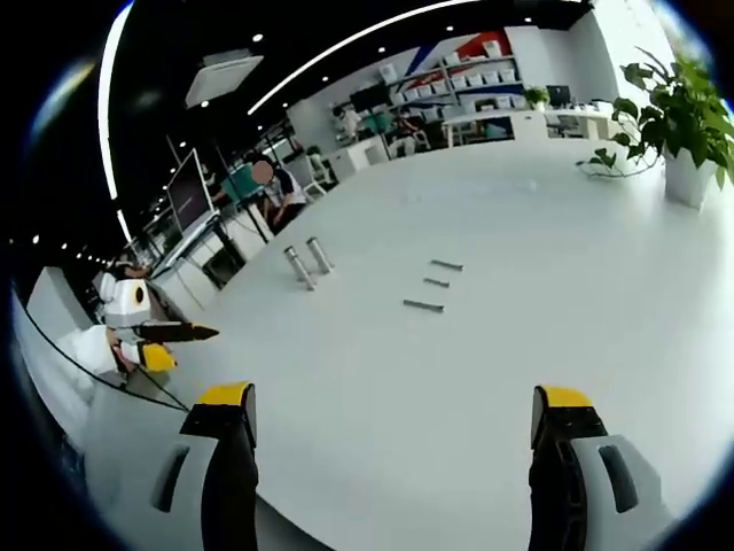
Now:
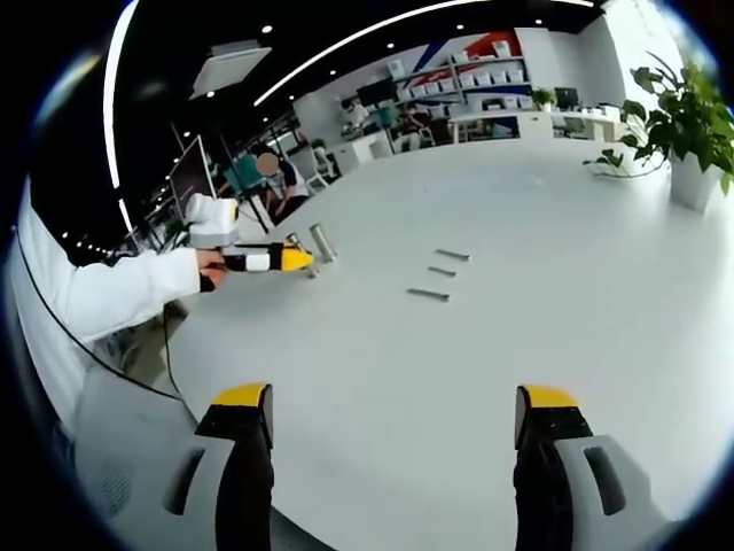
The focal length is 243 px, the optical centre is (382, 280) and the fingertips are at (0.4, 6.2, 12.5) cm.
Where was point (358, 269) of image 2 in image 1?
[354, 281]
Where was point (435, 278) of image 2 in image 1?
[430, 289]
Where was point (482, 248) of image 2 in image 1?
[476, 256]
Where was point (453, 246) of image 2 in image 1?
[448, 256]
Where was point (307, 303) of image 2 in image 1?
[304, 315]
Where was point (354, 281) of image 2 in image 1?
[350, 293]
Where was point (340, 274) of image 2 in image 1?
[336, 286]
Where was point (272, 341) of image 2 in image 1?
[271, 353]
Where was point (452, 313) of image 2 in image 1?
[447, 324]
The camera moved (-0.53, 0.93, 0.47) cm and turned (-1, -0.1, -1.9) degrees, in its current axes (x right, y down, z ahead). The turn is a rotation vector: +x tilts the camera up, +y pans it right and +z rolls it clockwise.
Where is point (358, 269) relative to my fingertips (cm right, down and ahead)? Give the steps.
Same point in image 1: (354, 281)
Lens distortion: small
Without the rotation = (354, 281) rotated by (1, 0.1, 1.9) degrees = (354, 276)
Shift in y = 276 − 269 = 7 px, too small to triangulate
Depth by eye ≈ 34.9 cm
Right of the camera = (x − centre x) × depth / focal length = (358 − 382) × 34.9 / 243 = -3.4 cm
Down from the camera = (y − centre y) × depth / focal length = (269 − 280) × 34.9 / 243 = -1.6 cm
From the fingertips = (right, down, depth) − fingertips = (-3.4, -1.6, 34.9) − (0.4, 6.2, 12.5) = (-3.8, -7.8, 22.4) cm
Between the fingers? no
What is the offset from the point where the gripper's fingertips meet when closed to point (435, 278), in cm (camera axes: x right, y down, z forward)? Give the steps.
Same point in image 1: (430, 289)
Lens distortion: small
Without the rotation = (430, 289) rotated by (1, 0.1, 1.9) degrees = (430, 286)
Shift in y = 286 − 278 = 8 px, too small to triangulate
Depth by eye ≈ 28.0 cm
Right of the camera = (x − centre x) × depth / focal length = (435 − 382) × 28.0 / 243 = 6.1 cm
Down from the camera = (y − centre y) × depth / focal length = (278 − 280) × 28.0 / 243 = -0.2 cm
From the fingertips = (right, down, depth) − fingertips = (6.1, -0.2, 28.0) − (0.4, 6.2, 12.5) = (5.7, -6.4, 15.5) cm
Between the fingers? no
